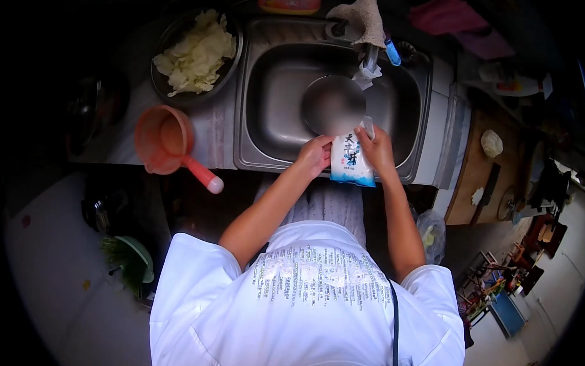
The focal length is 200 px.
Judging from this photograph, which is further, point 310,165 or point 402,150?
point 402,150

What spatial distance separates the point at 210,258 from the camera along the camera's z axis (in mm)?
261

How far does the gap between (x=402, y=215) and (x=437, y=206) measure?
0.348 metres

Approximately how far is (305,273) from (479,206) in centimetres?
79.0

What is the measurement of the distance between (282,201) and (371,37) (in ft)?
1.032

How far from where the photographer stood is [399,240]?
0.353 m

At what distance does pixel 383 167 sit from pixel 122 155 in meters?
0.803

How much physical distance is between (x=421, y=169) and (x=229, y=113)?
22.55 inches

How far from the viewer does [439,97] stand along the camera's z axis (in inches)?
17.11

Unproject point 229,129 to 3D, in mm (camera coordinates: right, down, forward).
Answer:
(-162, -137, 482)

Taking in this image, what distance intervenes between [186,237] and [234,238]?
0.090 m

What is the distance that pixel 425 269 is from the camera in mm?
288

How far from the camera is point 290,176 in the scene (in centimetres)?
38.0

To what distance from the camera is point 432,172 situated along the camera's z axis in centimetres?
53.0

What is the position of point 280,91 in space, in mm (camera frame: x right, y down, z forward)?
(-37, -272, 549)

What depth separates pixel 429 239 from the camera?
0.608 metres

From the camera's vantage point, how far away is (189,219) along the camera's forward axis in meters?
1.365

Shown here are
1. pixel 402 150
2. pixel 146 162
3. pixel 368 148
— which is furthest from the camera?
pixel 402 150

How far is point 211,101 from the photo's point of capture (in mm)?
450

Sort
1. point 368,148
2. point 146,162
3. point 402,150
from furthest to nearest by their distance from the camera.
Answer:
point 402,150 > point 146,162 > point 368,148

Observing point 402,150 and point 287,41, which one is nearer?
point 287,41

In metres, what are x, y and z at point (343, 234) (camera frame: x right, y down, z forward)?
(0.115, 0.116, 0.425)
